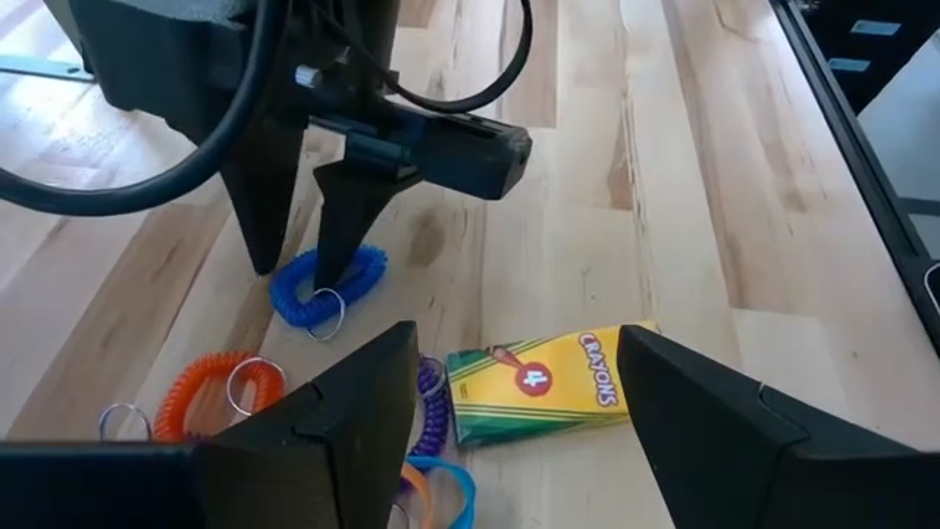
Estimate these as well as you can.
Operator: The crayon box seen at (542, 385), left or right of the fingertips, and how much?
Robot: 1.8 centimetres right
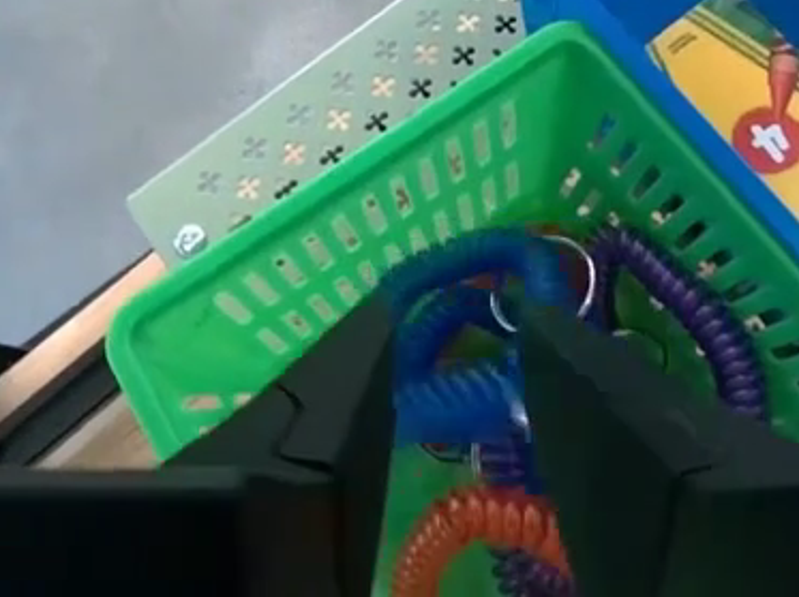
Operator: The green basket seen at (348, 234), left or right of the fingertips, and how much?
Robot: 1.9 centimetres left
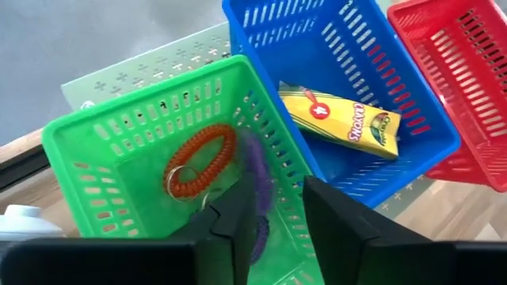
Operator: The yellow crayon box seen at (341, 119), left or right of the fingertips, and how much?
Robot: 5.3 centimetres right
